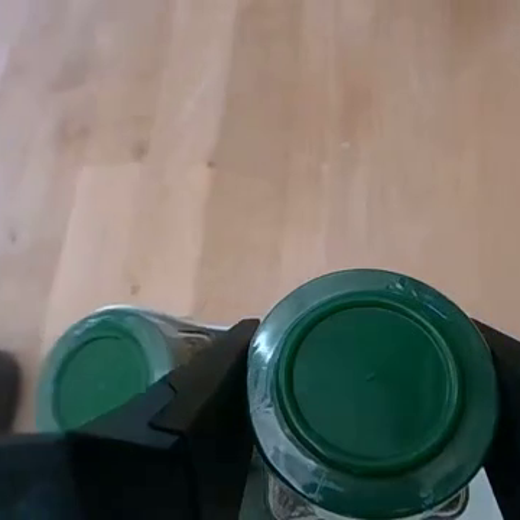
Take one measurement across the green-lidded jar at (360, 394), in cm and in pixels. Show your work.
True span ≈ 4.2 cm
Edges: (249, 394), (496, 394)
Span in the image = 496 − 249 = 247 px
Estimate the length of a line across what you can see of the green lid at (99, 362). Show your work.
True span ≈ 4.0 cm
Edges: (38, 396), (158, 331)
Span in the image = √((158 − 38)² + (396 − 331)²) = 136 px
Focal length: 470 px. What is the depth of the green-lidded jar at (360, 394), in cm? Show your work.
Distance = focal length × true span / span in the image = 470 × 4.2 / 247 = 8.0 cm
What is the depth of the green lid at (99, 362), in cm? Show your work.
Distance = focal length × true span / span in the image = 470 × 4.0 / 136 = 13.8 cm
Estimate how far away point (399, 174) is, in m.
0.25
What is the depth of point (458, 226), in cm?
23.4
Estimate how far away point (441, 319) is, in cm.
8.5
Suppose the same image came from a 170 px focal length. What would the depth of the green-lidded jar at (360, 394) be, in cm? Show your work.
Distance = focal length × true span / span in the image = 170 × 4.2 / 247 = 2.9 cm
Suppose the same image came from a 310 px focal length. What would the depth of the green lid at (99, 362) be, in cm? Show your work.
Distance = focal length × true span / span in the image = 310 × 4.0 / 136 = 9.1 cm
